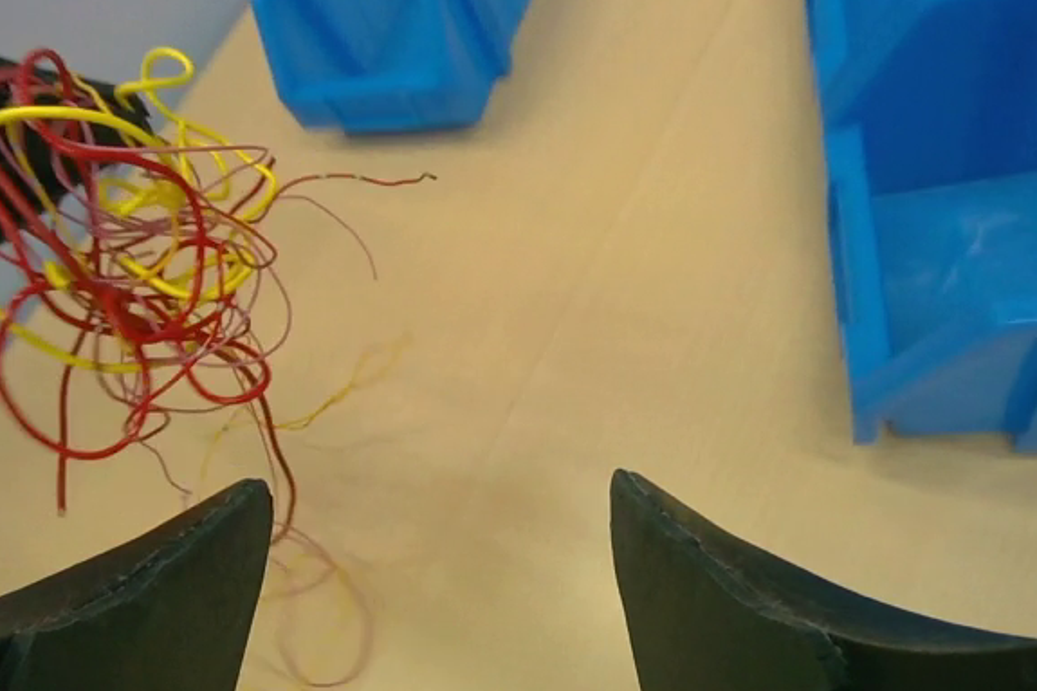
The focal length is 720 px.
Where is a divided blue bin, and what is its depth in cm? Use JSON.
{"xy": [374, 44], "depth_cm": 56.6}
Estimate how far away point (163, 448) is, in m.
0.506
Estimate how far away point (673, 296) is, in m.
0.382
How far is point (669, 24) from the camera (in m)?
0.470
